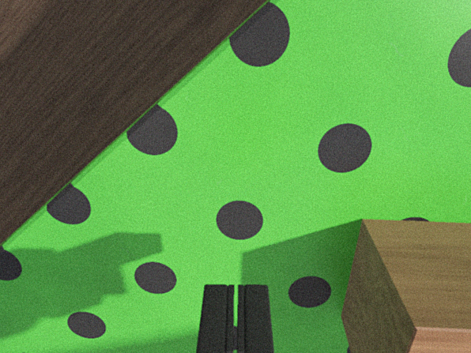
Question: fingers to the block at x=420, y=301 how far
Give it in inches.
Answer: 2.5 inches.

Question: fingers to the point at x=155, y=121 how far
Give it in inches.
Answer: 3.1 inches.

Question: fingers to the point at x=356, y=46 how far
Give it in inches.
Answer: 4.0 inches.

